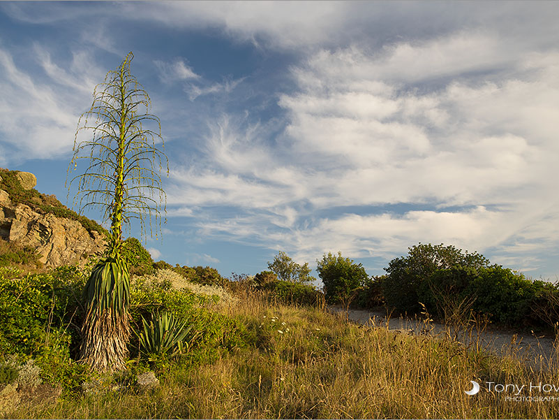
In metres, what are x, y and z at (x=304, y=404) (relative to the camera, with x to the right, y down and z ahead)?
(0.31, 2.34, 4.53)

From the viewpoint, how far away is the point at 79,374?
582cm

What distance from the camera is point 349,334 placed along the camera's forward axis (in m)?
7.77

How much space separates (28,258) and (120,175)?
10.7 meters

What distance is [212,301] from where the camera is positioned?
9.98 meters

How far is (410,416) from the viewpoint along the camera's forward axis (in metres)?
4.17

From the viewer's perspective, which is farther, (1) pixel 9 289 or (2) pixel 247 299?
(2) pixel 247 299

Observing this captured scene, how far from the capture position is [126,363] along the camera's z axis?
6.31 metres

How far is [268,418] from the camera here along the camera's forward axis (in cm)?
445

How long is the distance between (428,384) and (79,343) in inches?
231

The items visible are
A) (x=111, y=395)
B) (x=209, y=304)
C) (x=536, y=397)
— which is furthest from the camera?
(x=209, y=304)

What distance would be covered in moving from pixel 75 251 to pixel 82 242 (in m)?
0.55

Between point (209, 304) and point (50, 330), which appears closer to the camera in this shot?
point (50, 330)

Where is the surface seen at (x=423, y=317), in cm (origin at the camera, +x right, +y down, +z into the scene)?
(486, 363, 1261)

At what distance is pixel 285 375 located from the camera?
556 cm

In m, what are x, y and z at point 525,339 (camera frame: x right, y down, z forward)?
(6.04, 3.17, 9.08)

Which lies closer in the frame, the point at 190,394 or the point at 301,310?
the point at 190,394

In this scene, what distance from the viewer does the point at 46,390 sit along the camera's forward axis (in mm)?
5203

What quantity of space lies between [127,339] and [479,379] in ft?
18.3

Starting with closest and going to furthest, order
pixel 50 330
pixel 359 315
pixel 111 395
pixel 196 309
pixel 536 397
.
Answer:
pixel 536 397
pixel 111 395
pixel 50 330
pixel 196 309
pixel 359 315

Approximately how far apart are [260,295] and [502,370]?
8140mm

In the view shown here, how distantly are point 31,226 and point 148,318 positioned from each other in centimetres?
1127

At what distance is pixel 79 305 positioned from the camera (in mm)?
7002
